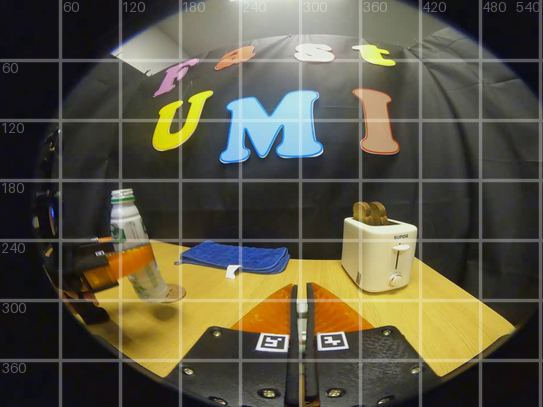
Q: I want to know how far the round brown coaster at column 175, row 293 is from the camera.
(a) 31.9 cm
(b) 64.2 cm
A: (a) 31.9 cm
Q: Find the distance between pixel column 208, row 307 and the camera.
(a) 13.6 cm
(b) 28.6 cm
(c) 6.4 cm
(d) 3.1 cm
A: (b) 28.6 cm
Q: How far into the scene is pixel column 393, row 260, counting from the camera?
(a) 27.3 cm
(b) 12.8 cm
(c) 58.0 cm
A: (a) 27.3 cm
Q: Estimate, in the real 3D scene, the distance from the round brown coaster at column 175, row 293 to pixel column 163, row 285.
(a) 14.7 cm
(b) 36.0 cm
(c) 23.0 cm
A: (a) 14.7 cm
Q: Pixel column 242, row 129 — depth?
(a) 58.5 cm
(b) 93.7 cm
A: (a) 58.5 cm
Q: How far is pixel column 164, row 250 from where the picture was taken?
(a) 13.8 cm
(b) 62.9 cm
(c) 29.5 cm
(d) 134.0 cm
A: (b) 62.9 cm
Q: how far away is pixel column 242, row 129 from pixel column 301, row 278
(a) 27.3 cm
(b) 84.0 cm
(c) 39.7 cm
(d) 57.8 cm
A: (d) 57.8 cm
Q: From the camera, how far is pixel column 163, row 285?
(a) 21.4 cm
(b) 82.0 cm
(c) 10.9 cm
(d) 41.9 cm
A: (a) 21.4 cm
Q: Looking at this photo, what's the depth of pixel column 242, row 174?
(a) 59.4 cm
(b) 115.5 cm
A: (a) 59.4 cm
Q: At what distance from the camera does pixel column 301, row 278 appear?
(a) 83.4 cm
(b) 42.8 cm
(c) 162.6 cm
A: (b) 42.8 cm
